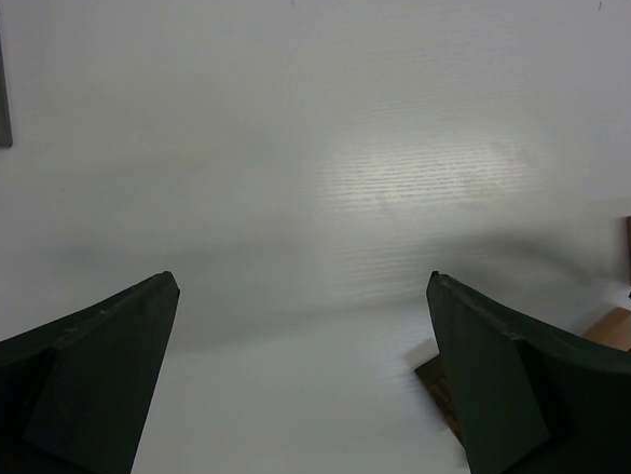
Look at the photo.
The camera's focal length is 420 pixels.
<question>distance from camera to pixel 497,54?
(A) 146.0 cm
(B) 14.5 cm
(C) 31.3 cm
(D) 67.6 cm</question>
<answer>C</answer>
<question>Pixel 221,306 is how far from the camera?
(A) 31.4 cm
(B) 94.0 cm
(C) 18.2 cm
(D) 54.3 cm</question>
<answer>A</answer>
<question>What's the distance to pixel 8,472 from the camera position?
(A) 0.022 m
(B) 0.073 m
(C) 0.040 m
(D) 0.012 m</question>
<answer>B</answer>
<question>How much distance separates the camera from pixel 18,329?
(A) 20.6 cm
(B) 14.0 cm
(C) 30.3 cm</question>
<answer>C</answer>
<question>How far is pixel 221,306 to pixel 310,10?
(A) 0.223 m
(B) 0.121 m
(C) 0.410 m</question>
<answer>A</answer>
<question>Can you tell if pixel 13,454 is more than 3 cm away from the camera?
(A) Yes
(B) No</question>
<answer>A</answer>
